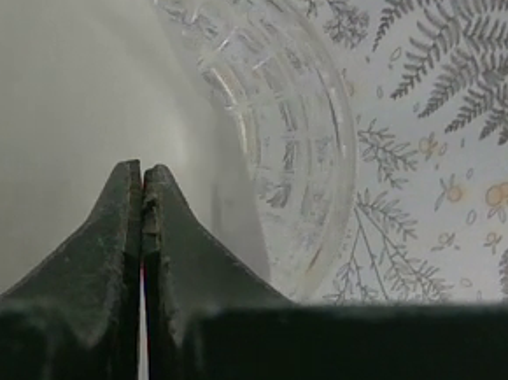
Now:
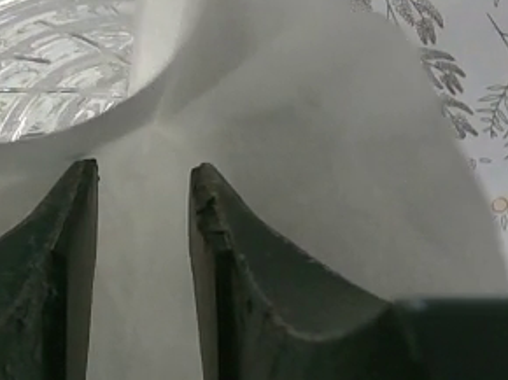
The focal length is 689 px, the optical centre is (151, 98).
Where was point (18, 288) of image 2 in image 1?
on the gripper
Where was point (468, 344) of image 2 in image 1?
on the gripper
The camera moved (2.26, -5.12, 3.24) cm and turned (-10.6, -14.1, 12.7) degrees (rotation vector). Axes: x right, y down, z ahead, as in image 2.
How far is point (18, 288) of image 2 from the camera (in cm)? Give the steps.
Same point in image 1: it moves with the camera, so can't triangulate
Estimated depth ≈ 8.2 cm
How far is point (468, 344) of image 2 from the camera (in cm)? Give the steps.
Same point in image 1: it moves with the camera, so can't triangulate
Estimated depth ≈ 3.2 cm
